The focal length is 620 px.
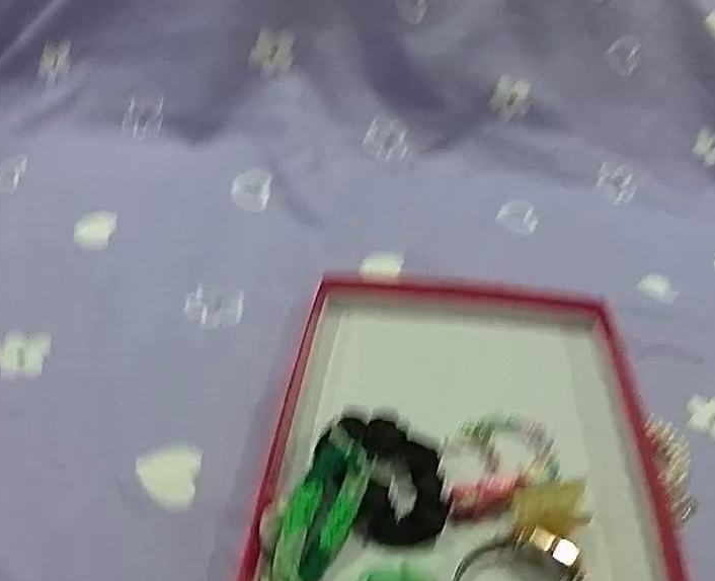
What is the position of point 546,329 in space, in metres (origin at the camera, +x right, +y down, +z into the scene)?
(0.140, 0.026, 0.452)

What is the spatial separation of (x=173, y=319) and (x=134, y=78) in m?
0.30

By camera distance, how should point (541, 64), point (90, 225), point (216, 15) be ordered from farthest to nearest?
point (541, 64)
point (216, 15)
point (90, 225)

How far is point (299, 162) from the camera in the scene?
1.850ft

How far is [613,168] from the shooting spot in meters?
0.62

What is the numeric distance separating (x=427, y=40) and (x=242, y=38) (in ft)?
0.58

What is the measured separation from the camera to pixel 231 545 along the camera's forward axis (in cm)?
28.2

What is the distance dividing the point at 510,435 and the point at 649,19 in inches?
20.52

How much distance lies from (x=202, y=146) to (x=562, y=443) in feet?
1.37

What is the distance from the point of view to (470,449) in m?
0.35

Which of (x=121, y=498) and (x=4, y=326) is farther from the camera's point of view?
(x=4, y=326)

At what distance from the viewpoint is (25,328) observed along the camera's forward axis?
39.2cm

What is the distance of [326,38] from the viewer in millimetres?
576

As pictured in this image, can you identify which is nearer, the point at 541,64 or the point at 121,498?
the point at 121,498

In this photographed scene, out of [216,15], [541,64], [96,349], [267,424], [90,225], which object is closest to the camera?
[267,424]

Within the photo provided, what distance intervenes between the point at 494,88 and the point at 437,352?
317mm

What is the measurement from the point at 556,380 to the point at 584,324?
2.55 inches

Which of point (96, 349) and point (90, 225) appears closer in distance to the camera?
point (96, 349)

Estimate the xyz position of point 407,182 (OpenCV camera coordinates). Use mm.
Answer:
(46, -101, 576)

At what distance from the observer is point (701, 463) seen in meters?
0.36

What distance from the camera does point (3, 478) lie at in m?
0.29

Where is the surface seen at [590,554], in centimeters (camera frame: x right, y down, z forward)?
(12.4, 13.3, 28.9)

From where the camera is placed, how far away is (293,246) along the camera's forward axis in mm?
510
